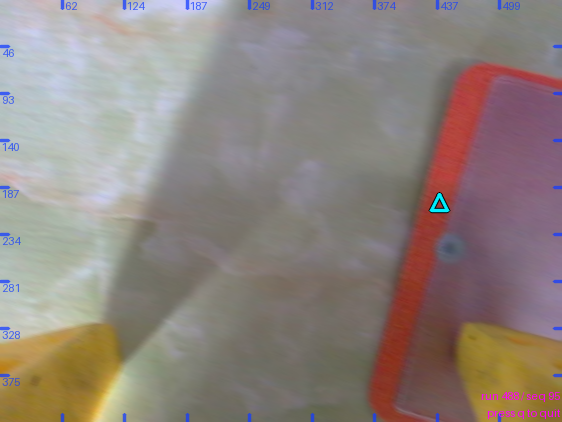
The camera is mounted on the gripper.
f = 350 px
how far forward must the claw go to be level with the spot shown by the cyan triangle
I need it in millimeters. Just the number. 17
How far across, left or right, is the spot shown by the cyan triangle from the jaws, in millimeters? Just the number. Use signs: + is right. 43
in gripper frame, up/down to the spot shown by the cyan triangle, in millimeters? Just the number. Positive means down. -28
